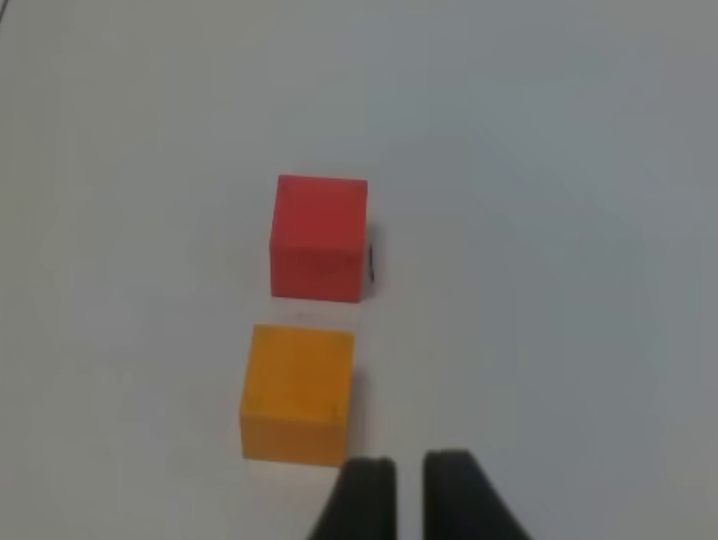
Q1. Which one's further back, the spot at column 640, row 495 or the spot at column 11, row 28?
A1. the spot at column 11, row 28

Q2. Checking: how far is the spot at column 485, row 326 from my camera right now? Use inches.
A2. 17.0 inches

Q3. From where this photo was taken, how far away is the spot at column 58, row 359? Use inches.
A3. 16.1 inches

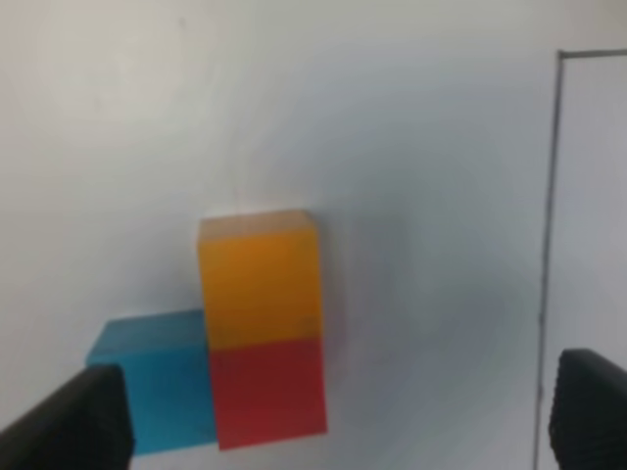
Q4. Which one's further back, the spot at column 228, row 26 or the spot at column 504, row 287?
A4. the spot at column 504, row 287

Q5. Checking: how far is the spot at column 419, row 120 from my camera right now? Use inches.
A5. 9.5 inches

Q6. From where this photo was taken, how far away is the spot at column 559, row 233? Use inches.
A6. 10.4 inches

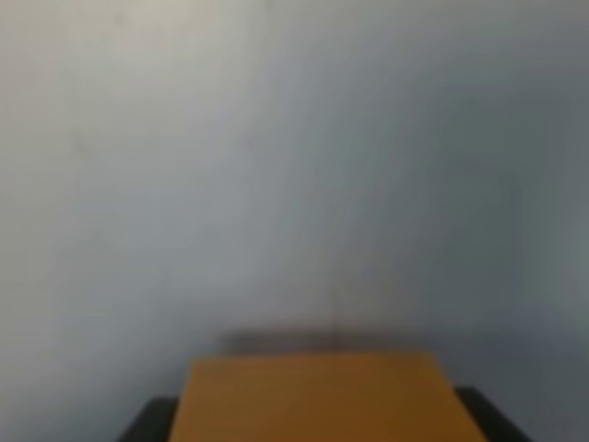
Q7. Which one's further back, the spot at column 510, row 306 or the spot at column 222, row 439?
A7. the spot at column 510, row 306

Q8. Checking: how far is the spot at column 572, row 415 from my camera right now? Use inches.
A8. 4.2 inches

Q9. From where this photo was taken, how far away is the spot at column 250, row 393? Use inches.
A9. 4.6 inches

